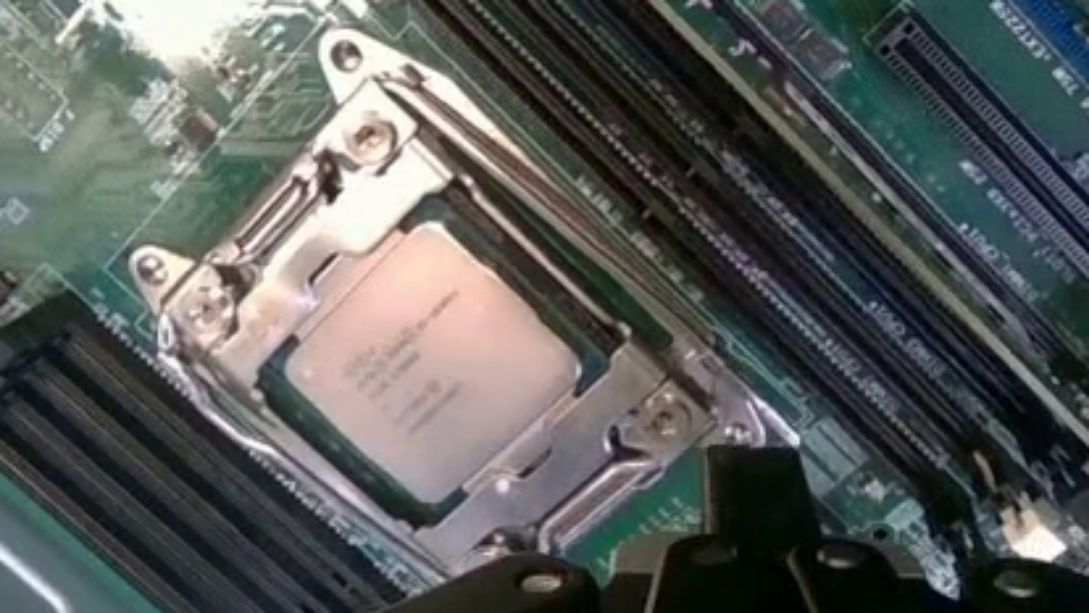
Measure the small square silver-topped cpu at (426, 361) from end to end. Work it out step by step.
Real span ≈ 3.8 cm
Edge pixels: (356, 290), (508, 443)
Span in pixels = √((508 - 356)² + (443 - 290)²) = 216 px
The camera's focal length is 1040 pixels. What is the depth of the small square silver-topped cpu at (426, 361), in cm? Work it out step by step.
Distance from the camera = focal length × real span / span in pixels = 1040 × 3.8 / 216 = 18.3 cm
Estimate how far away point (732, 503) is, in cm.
12.2
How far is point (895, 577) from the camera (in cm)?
10.2
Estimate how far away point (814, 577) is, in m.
0.102
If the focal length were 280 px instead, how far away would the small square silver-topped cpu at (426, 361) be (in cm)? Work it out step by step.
Distance from the camera = focal length × real span / span in pixels = 280 × 3.8 / 216 = 4.9 cm
